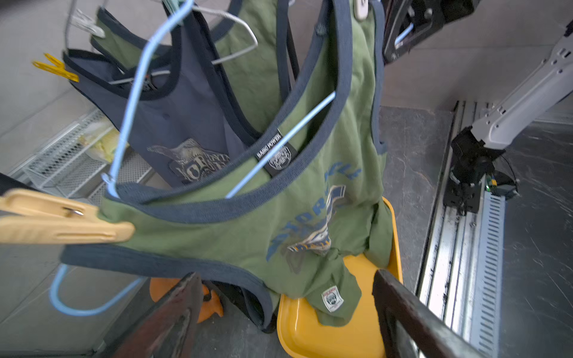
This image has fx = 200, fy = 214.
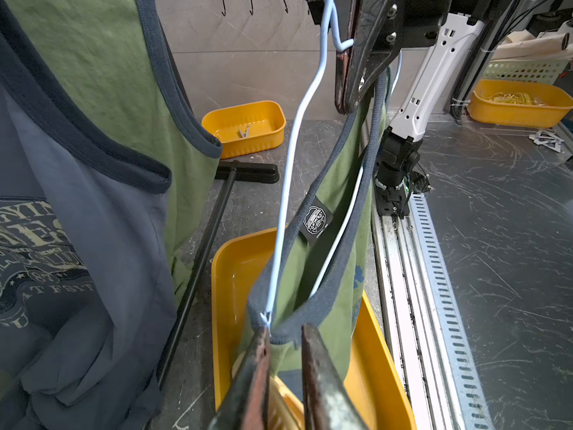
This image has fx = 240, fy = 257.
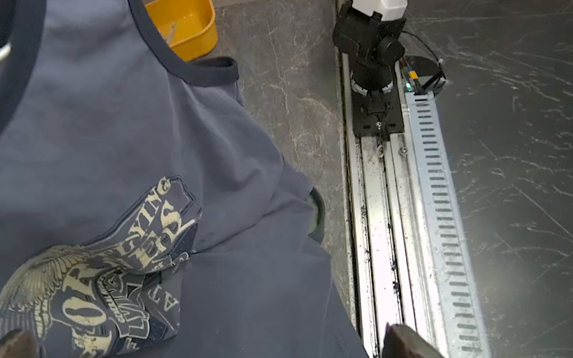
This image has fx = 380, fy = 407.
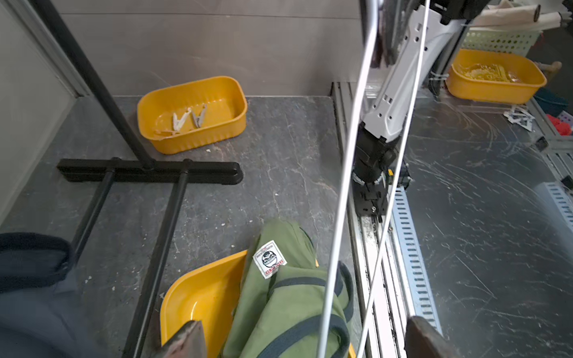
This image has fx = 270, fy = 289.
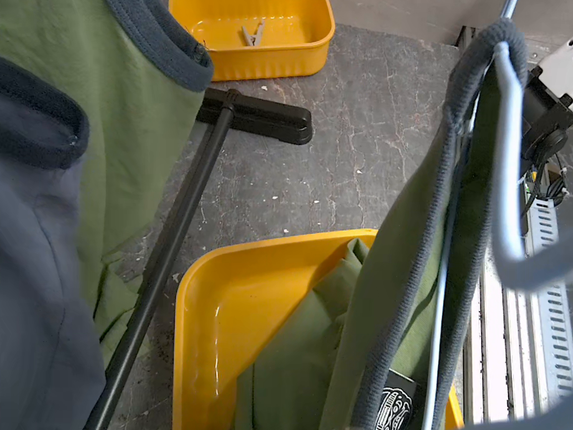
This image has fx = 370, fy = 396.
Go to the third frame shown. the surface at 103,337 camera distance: 0.266 m
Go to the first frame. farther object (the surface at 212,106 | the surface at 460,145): the surface at 460,145
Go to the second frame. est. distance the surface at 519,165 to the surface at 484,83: 0.304 m
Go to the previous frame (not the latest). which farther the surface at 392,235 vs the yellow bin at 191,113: the yellow bin at 191,113
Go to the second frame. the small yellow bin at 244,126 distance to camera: 0.785 m
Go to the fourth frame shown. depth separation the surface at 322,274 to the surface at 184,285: 0.064 m
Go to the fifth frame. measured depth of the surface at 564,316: 0.415 m
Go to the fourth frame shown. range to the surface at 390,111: 0.443 m
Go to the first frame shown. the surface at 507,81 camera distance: 0.619 m
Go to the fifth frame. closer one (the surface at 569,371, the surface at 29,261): the surface at 29,261
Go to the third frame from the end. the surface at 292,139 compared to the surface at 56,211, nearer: the surface at 56,211
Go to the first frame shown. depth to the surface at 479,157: 0.456 m
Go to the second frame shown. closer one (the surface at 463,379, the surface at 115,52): the surface at 115,52
